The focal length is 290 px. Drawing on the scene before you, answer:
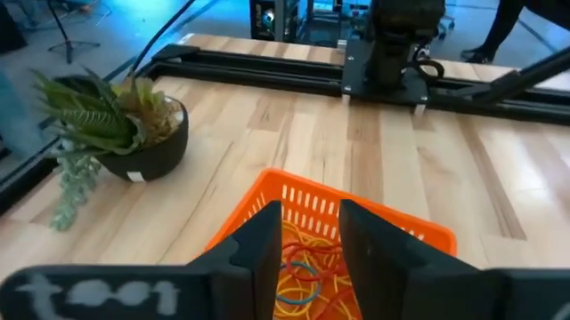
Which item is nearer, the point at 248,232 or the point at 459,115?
the point at 248,232

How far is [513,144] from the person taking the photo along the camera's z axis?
37.4 centimetres

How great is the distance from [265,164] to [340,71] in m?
0.239

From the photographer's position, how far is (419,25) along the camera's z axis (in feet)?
1.159

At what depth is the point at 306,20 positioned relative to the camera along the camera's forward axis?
2.695m

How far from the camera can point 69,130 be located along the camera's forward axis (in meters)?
0.233

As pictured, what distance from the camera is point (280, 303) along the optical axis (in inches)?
8.51

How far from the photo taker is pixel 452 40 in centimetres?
272.9

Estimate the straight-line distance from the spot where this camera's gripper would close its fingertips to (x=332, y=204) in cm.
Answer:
13.2

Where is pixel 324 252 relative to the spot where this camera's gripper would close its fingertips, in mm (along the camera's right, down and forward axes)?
(21, 56, 130)

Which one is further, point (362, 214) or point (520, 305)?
point (362, 214)

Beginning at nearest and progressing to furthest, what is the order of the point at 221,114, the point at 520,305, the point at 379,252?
the point at 520,305 < the point at 379,252 < the point at 221,114

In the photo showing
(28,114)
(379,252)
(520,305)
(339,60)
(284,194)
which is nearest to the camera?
(520,305)

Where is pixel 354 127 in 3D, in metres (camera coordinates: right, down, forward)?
(0.091, -0.048, 0.392)

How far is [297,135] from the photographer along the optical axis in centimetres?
37.6

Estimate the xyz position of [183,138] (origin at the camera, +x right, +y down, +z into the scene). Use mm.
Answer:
(-109, -26, 302)

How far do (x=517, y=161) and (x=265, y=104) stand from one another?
1.095ft

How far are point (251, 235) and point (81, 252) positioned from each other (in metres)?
0.248

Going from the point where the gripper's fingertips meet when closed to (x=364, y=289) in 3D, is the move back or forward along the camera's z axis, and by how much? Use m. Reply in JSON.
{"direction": "back", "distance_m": 0.027}

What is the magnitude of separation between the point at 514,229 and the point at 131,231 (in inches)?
14.34

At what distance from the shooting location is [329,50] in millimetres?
576

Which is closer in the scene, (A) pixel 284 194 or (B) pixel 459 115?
(A) pixel 284 194

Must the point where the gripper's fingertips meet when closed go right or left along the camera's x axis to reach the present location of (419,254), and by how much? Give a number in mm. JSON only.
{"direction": "right", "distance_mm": 20}

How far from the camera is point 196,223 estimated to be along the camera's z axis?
0.273 meters

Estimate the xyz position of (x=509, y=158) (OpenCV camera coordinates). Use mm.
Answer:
(276, -5, 353)

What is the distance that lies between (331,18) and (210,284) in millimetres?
3104

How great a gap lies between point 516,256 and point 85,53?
3167 millimetres
